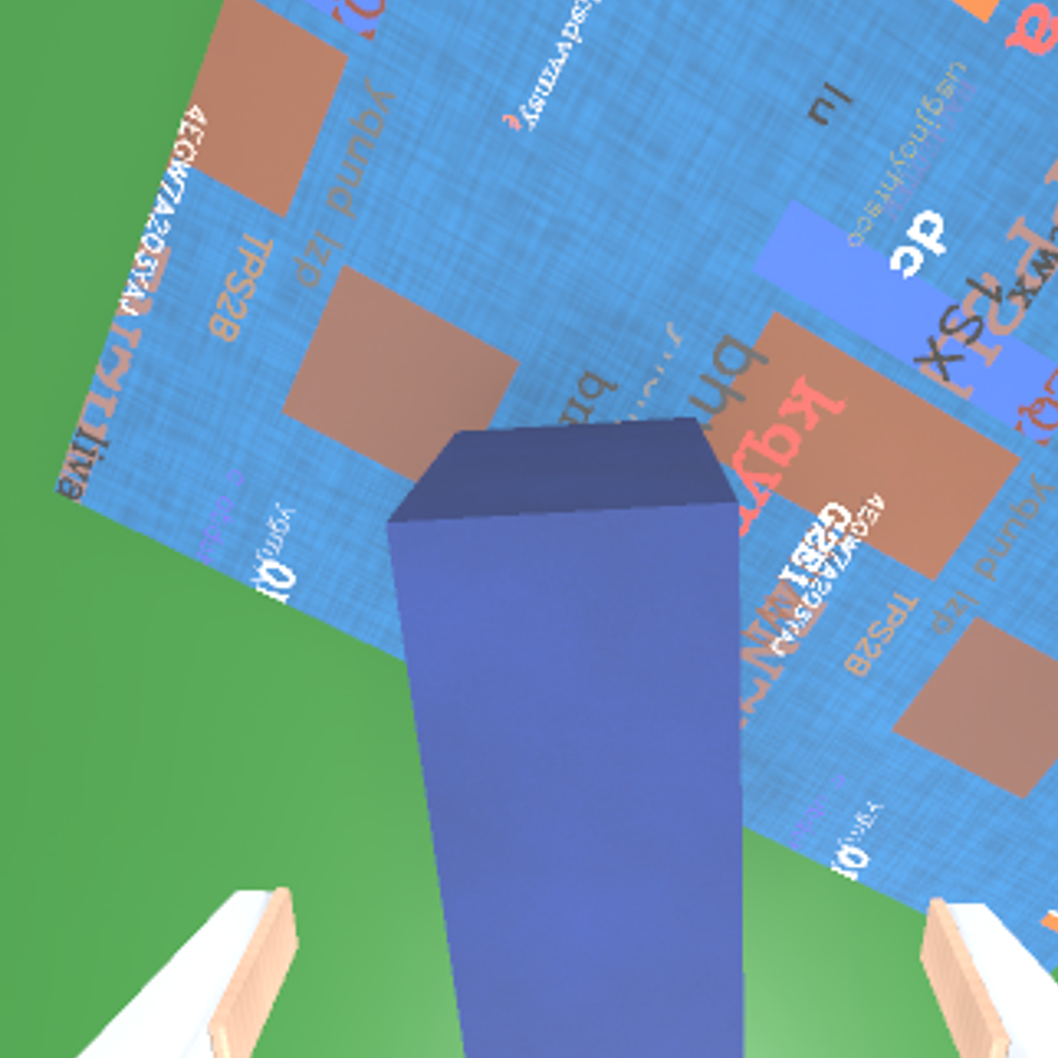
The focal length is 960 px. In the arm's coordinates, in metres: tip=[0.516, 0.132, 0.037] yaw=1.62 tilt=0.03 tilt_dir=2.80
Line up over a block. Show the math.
Block: at (583, 763)
Where the gripper would land: (607, 841)
Error right in the picture ≈ -0.004 m
Error up in the picture ≈ 0.015 m
Picture right, in the arm's axes = (cos(yaw), sin(yaw)) = (cos(1.62), sin(1.62)) = (-0.049, 0.999)
Picture up, in the arm's axes = (-sin(yaw), cos(yaw)) = (-0.999, -0.049)
Move = error right * picture right + error up * picture up = -0.004 * (-0.049, 0.999) + 0.015 * (-0.999, -0.049) = (-0.015, -0.005) m
New position = tip + move = (0.516, 0.132) + (-0.015, -0.005) = (0.501, 0.127) m
Length of the move = sqrt((-0.015)^2 + (-0.005)^2) = 0.016 m
Already lined up (within 0.02 m)? 0.016 < 0.02, so yes
